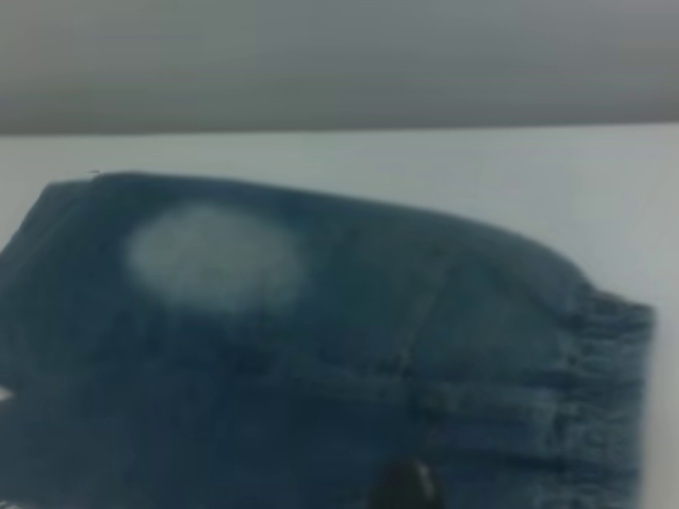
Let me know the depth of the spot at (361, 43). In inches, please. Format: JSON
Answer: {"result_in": 32}
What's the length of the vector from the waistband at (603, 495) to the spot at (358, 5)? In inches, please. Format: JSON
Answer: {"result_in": 17}
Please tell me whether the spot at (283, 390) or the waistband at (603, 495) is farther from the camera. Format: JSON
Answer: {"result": "spot at (283, 390)"}
